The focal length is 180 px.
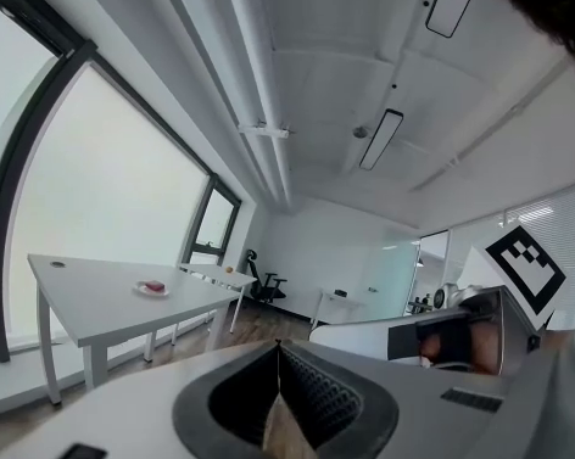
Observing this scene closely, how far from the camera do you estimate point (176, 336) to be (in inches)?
52.74

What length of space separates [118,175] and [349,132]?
306.4cm

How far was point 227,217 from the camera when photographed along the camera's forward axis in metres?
2.719

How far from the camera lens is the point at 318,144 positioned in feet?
10.951

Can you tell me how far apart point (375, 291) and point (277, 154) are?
3.105 m

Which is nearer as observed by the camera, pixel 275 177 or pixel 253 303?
pixel 275 177

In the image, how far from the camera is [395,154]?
2921 mm

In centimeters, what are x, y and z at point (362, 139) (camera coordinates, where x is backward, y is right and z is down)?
(-274.8, 120.4, -146.2)

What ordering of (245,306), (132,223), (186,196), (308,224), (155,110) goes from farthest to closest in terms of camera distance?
(308,224)
(245,306)
(186,196)
(132,223)
(155,110)

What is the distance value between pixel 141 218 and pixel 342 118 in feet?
9.467

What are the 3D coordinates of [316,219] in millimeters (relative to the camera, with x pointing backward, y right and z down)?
(-3731, 583, -202)

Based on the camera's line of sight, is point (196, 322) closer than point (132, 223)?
No

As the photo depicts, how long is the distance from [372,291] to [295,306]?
1.542 metres

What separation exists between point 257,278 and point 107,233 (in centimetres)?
232.8

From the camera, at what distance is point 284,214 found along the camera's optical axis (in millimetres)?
3791

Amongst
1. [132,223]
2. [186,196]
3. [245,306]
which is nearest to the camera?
[132,223]

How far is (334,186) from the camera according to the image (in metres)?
3.900

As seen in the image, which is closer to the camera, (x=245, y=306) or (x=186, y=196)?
(x=186, y=196)

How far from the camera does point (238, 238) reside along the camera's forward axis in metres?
2.773

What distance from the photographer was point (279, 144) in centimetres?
158.9

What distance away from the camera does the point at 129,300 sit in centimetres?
46.3

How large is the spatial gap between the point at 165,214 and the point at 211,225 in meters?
0.824

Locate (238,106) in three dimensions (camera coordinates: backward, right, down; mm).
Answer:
(-1208, -349, -913)
